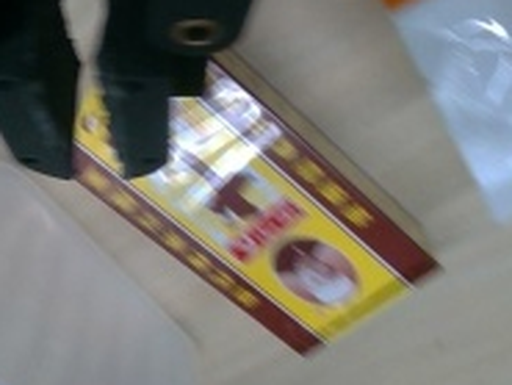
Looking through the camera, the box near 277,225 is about 20.1 centimeters away.
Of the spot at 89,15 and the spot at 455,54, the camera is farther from the spot at 89,15.
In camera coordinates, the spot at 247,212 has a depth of 19.8 centimeters.
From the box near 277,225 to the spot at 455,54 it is 7.8 centimeters.
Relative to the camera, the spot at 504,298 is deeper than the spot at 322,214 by 4.8 centimeters.
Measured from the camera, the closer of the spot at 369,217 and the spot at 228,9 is the spot at 228,9.
